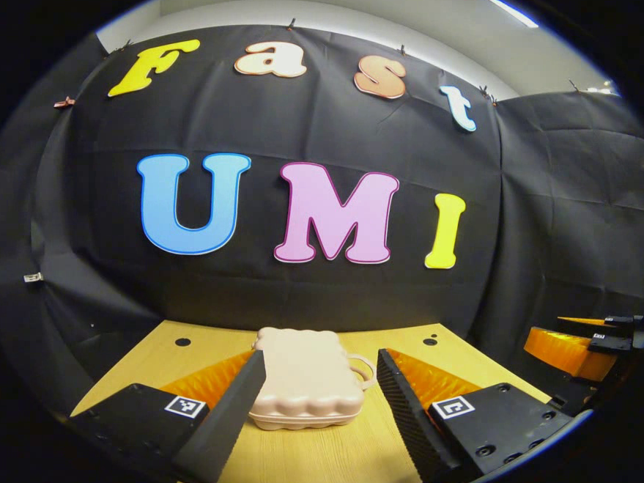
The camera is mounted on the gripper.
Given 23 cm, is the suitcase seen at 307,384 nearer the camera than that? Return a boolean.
False
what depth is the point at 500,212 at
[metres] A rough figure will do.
0.90 m.
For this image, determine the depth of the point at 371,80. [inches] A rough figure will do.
27 in.
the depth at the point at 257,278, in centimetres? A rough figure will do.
68 cm.
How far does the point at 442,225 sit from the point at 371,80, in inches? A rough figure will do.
27 in.
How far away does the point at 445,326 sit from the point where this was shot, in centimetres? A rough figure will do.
89 cm.
